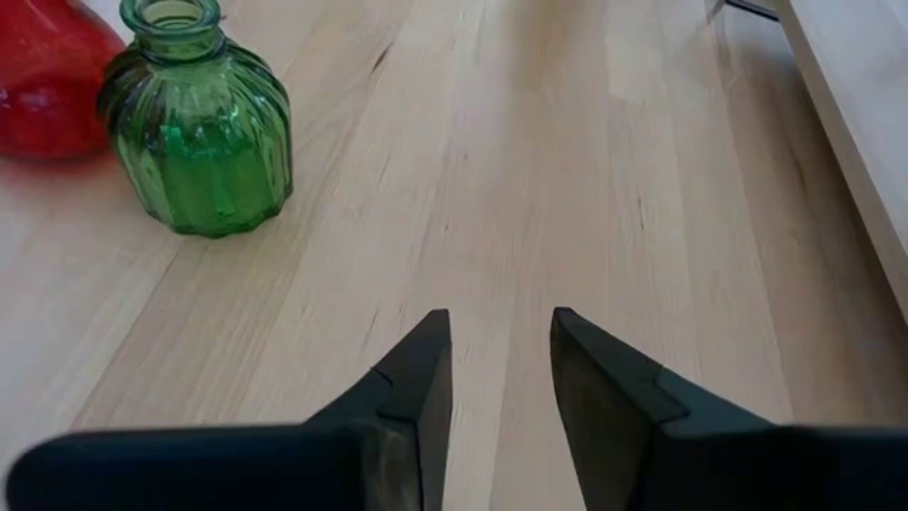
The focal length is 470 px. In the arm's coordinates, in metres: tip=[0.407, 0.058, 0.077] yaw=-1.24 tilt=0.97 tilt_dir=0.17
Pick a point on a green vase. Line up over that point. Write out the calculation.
Green vase: at (193, 105)
Spot straight below the gripper: (433, 420)
Gap right in the picture ≈ -0.096 m
Gap up in the picture ≈ 0.082 m
Picture right, in the arm's axes = (cos(yaw), sin(yaw)) = (cos(-1.24), sin(-1.24)) = (0.325, -0.946)
Picture up, in the arm's axes = (-sin(yaw), cos(yaw)) = (0.946, 0.325)
Move = gap right × picture right + gap up × picture up = -0.096 × (0.325, -0.946) + 0.082 × (0.946, 0.325) = (0.046, 0.117) m
New position = tip + move = (0.407, 0.058) + (0.046, 0.117) = (0.453, 0.175) m
Length of the move = √(0.046² + 0.117²) = 0.126 m
Lined up before moving (within 0.02 m)? 0.126 ≥ 0.02, so no
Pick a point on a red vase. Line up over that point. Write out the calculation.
Red vase: at (61, 44)
Spot straight below the gripper: (433, 420)
Gap right in the picture ≈ -0.154 m
Gap up in the picture ≈ 0.114 m
Picture right, in the arm's axes = (cos(yaw), sin(yaw)) = (cos(-1.24), sin(-1.24)) = (0.325, -0.946)
Picture up, in the arm's axes = (-sin(yaw), cos(yaw)) = (0.946, 0.325)
Move = gap right × picture right + gap up × picture up = -0.154 × (0.325, -0.946) + 0.114 × (0.946, 0.325) = (0.058, 0.183) m
New position = tip + move = (0.407, 0.058) + (0.058, 0.183) = (0.465, 0.241) m
Length of the move = √(0.058² + 0.183²) = 0.192 m
Lined up before moving (within 0.02 m)? 0.192 ≥ 0.02, so no
